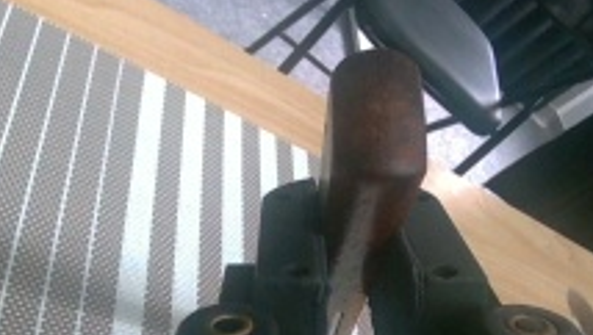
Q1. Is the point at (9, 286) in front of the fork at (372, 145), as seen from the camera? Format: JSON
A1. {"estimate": false}

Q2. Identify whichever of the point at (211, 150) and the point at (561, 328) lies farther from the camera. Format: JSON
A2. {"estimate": "point at (211, 150)"}

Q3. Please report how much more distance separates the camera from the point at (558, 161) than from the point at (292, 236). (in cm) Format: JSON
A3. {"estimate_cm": 146.0}

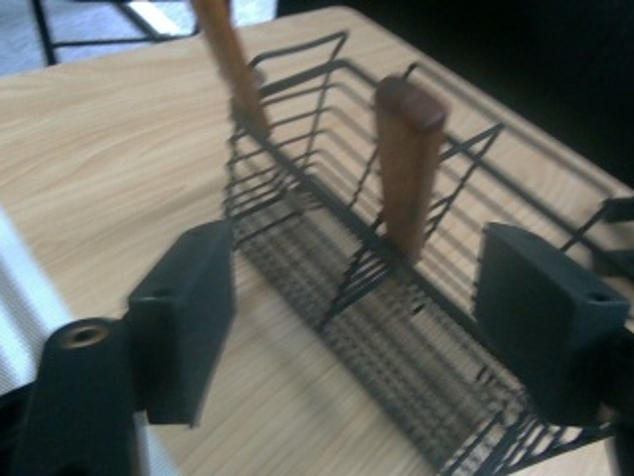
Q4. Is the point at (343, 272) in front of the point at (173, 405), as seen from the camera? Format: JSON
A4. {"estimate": false}

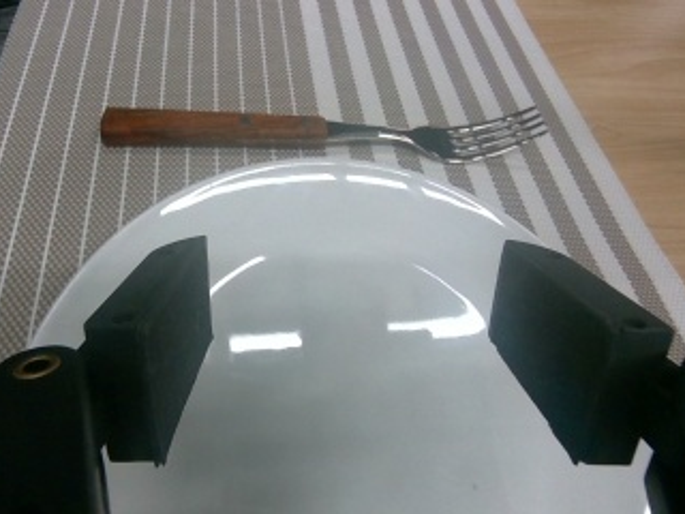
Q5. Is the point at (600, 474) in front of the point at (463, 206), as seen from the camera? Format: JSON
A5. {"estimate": true}

